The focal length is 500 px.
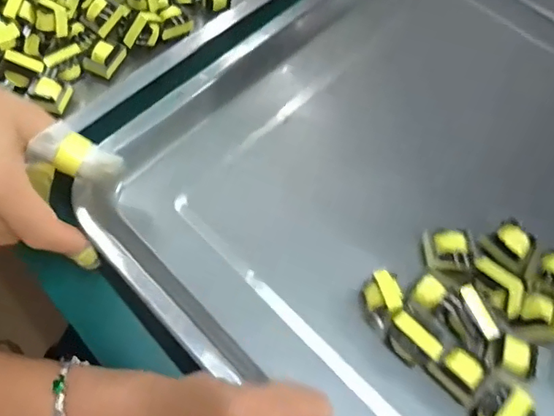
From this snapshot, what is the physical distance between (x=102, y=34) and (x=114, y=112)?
0.059m

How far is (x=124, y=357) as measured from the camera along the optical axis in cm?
30.4

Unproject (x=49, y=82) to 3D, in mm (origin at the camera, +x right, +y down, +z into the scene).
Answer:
(-144, -79, 293)

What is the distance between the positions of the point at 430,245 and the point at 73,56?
247mm

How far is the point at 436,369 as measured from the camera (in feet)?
0.860

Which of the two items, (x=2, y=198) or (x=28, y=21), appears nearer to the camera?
(x=2, y=198)

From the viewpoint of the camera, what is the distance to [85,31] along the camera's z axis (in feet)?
1.032

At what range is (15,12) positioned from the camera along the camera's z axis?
0.289 meters

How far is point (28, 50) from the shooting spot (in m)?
0.306

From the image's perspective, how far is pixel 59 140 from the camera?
9.52 inches

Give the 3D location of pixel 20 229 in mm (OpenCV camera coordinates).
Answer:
(-123, 10, 228)

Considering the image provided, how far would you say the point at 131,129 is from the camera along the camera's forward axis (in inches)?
11.57

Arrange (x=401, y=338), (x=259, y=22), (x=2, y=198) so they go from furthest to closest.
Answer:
(x=259, y=22)
(x=401, y=338)
(x=2, y=198)

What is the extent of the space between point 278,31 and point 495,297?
0.210 meters

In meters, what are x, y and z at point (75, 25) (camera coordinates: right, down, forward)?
(-0.138, -0.124, 0.315)

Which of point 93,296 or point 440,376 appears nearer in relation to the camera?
point 440,376

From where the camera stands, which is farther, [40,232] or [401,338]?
[401,338]

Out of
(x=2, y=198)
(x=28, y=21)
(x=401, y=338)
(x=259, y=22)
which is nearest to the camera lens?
(x=2, y=198)

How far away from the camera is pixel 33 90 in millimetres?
288

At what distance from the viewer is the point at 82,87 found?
0.324 m

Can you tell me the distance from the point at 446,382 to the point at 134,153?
0.674ft

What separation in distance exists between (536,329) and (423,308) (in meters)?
0.056

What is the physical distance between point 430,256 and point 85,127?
0.689ft
